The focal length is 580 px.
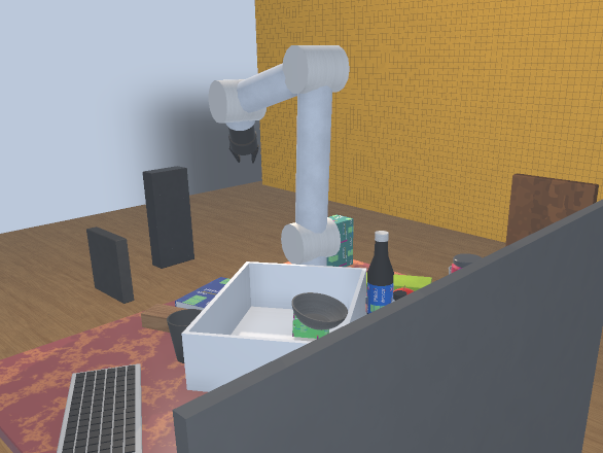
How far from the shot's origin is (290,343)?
3.374ft

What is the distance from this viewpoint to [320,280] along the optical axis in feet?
4.618

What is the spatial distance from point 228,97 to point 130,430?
861 millimetres

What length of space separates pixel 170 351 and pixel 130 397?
20.8 cm

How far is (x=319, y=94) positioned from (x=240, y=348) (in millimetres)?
641

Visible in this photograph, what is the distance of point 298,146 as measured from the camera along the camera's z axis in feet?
4.715

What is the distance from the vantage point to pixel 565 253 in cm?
103.5

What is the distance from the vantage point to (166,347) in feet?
4.188

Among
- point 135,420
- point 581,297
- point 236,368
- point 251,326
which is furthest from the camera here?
point 251,326

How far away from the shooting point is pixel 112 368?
3.832ft

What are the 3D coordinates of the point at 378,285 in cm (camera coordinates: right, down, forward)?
(17.1, 13.2, 128.6)

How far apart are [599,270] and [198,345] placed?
0.840m

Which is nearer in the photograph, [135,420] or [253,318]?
[135,420]

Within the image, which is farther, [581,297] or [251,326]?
[251,326]

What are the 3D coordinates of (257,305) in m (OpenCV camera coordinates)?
(-0.111, 0.200, 1.463)

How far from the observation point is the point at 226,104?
1495mm

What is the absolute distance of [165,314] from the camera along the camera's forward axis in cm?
135.7
